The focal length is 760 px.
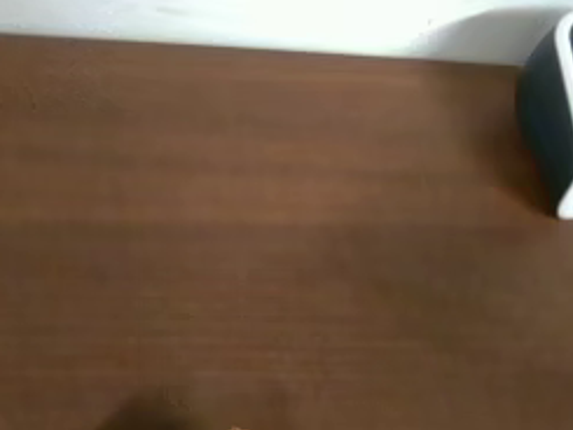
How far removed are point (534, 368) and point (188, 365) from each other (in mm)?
216

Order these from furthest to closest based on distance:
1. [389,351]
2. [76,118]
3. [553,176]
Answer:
1. [553,176]
2. [76,118]
3. [389,351]

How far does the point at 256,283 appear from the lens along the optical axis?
18.29 inches

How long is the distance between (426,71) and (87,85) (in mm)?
256

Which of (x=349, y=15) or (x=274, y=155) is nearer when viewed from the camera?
(x=274, y=155)

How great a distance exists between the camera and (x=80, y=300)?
43.5 cm

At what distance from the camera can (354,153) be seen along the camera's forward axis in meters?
0.54

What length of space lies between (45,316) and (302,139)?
213 millimetres

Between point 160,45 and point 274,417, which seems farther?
point 160,45

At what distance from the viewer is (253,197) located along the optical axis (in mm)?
498

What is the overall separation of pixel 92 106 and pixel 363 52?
0.695 feet

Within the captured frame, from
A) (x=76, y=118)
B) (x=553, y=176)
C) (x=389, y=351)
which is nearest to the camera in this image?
(x=389, y=351)

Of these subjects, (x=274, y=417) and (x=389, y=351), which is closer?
(x=274, y=417)

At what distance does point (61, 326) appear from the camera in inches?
16.74

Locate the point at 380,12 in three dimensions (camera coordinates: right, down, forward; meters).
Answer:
(0.067, -0.146, 0.556)

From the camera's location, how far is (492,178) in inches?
21.64

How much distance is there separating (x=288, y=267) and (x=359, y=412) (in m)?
0.10

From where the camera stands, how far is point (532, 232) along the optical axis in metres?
0.53

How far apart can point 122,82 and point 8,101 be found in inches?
3.03

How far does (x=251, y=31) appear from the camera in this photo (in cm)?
55.9

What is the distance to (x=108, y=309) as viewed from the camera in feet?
1.43

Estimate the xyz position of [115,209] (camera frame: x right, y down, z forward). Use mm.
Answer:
(-107, -3, 472)

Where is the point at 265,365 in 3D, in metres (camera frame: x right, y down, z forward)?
(-0.012, 0.088, 0.438)
